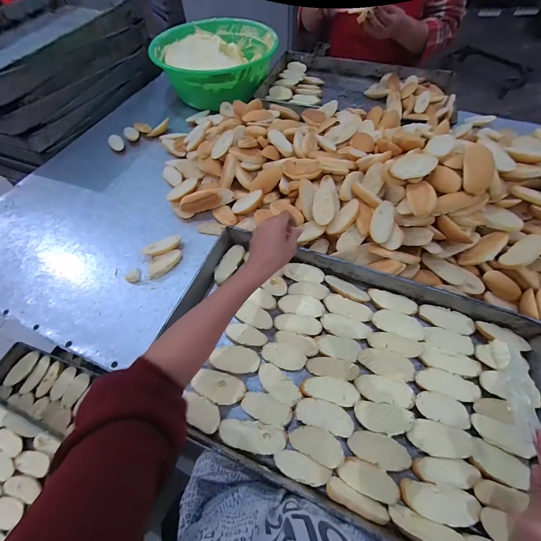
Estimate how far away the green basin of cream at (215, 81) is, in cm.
92.9
